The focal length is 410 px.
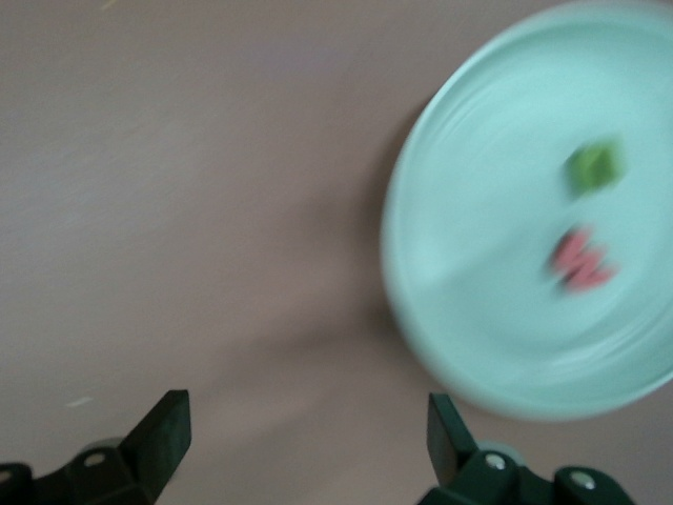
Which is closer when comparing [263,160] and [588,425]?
[263,160]

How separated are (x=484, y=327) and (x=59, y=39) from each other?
0.252 metres

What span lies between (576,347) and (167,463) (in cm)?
21.3

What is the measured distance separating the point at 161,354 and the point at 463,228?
171 millimetres

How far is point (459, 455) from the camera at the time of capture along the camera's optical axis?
11.3 centimetres

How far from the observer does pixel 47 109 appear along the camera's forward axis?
7.49 inches

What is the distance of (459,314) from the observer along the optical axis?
0.215 m

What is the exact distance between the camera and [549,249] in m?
0.218

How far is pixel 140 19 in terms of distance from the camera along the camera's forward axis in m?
0.187

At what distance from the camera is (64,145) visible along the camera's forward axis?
0.635 feet

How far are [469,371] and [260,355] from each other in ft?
0.364

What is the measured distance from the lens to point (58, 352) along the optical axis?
0.209 m

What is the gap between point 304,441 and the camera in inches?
9.02

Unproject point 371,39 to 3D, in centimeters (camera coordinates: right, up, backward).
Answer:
(1.6, 10.5, -19.8)

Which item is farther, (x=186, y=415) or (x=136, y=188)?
(x=136, y=188)

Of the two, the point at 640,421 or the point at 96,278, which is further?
the point at 640,421

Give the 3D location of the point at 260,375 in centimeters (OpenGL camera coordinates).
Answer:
(-4.3, -6.6, -22.1)

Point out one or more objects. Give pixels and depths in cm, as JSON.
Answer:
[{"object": "green plate", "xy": [473, 210], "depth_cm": 20.9}]
